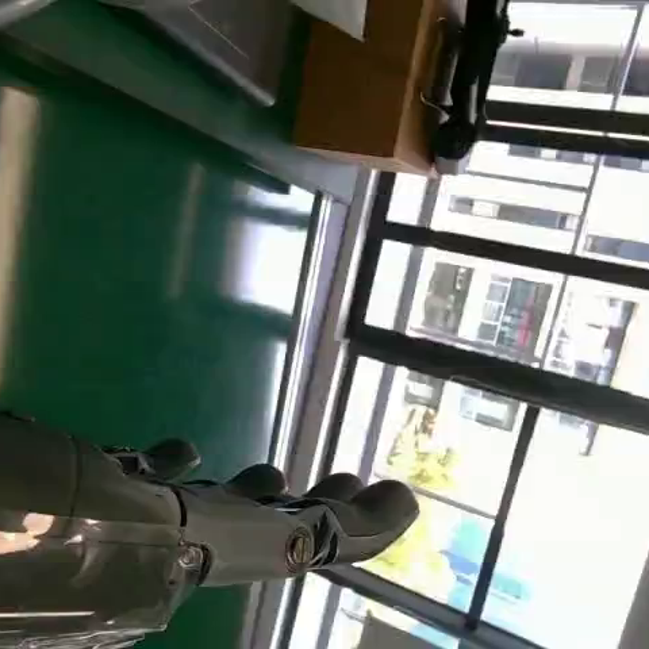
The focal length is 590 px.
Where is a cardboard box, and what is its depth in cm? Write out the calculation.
Location: (365, 121)
Edge pixels: (305, 74), (429, 86)
Size in pixels = sqrt((429 - 305)^2 + (86 - 74)^2) = 125 px
Actual size: about 13.2 cm
Depth = focal length * actual size / size in pixels = 590 * 13.2 / 125 = 62.3 cm
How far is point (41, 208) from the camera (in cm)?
42.0
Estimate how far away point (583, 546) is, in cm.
264.0
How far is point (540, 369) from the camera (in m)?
2.711
